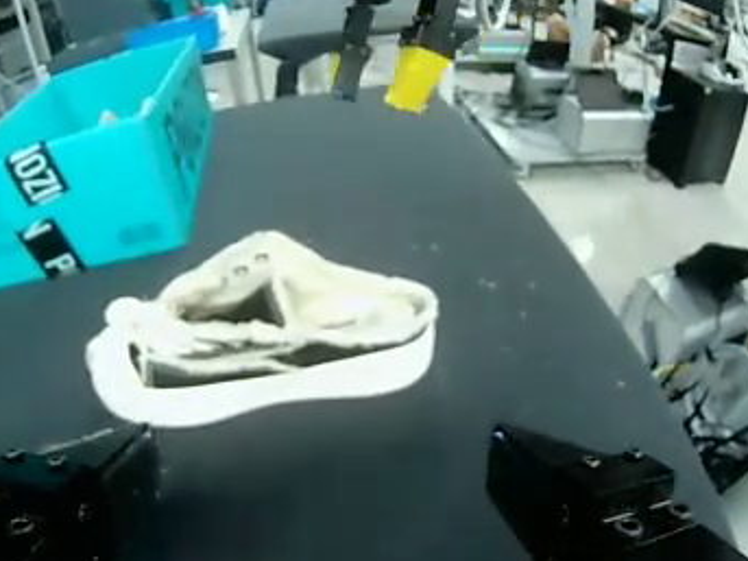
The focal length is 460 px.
Query: Determine whether the shoe is narrower than 8.4 centimetres.
Result: no
Query: Which is farther out, the shoe or the shoebox at [81, 182]?
Result: the shoebox
